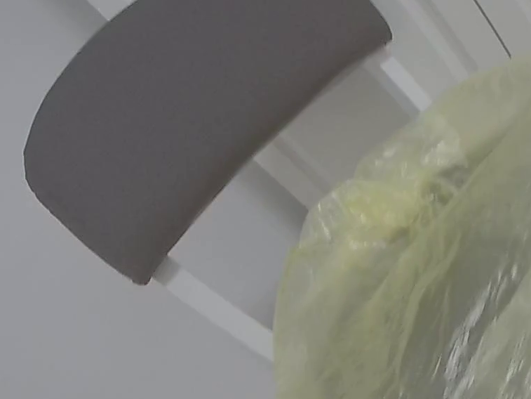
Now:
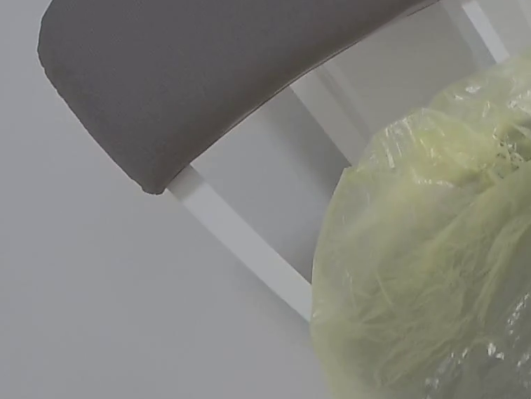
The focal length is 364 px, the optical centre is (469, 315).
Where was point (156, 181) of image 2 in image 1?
[141, 274]
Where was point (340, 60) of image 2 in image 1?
[287, 125]
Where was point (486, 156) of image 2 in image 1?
[411, 211]
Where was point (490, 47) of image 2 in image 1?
[412, 98]
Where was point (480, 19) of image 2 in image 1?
[399, 73]
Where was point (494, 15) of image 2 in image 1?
[410, 65]
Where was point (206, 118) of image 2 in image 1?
[172, 216]
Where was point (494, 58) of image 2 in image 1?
[418, 107]
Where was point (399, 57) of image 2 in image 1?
[338, 116]
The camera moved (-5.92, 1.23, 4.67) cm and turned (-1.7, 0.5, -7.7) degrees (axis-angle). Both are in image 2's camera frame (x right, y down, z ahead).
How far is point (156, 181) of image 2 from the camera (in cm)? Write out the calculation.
Match in image 1: (141, 274)
Lens distortion: too large to triangulate
Depth by eye ≈ 19.3 cm
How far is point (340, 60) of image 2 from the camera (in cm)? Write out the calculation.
Match in image 1: (287, 125)
Lens distortion: too large to triangulate
Depth by eye ≈ 40.4 cm
